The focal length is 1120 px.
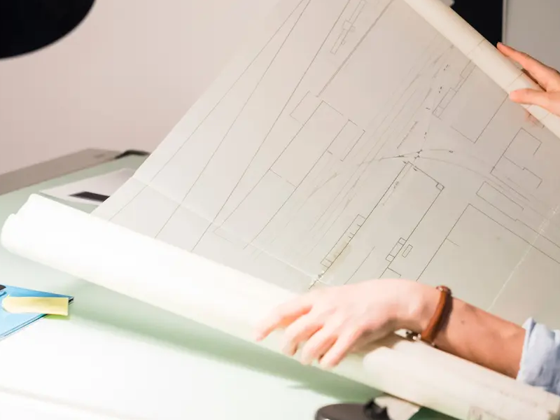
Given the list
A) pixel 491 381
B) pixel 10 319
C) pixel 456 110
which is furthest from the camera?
pixel 456 110

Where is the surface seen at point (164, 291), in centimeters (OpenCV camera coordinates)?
(-12, 9, 121)

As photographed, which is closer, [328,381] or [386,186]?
[328,381]

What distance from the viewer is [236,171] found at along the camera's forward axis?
1.39 meters

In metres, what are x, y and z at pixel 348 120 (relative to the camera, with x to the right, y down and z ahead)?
(0.09, -0.12, 1.50)

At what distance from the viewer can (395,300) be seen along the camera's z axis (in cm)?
114

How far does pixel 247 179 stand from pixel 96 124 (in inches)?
42.4

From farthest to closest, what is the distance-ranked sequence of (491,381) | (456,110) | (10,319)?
(456,110) → (10,319) → (491,381)

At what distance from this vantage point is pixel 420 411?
114cm

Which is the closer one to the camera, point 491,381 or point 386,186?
point 491,381

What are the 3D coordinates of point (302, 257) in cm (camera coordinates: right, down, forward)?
(3, 6, 136)

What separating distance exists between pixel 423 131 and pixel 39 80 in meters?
1.15

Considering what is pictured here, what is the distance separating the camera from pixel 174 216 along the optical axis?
1.33 m

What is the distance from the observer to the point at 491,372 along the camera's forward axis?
1093 millimetres

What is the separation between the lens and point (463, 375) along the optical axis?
1.08 meters

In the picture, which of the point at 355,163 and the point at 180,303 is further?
the point at 355,163

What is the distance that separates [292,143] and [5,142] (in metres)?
1.19

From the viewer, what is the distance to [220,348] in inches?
49.7

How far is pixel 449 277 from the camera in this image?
54.5 inches

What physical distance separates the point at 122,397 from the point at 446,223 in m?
0.52

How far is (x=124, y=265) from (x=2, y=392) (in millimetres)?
199

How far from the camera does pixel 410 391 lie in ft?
3.63

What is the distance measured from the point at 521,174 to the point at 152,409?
26.4 inches
